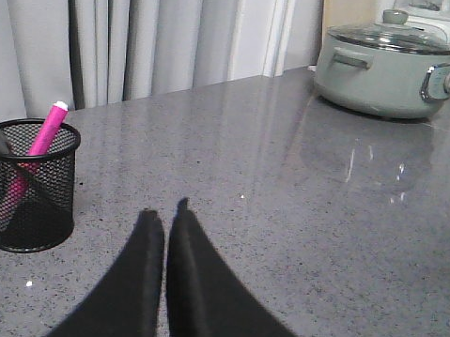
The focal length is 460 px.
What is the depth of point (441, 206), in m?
0.561
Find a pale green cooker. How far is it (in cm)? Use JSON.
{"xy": [389, 68], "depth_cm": 80.0}
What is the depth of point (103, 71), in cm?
76.8
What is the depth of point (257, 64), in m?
1.060
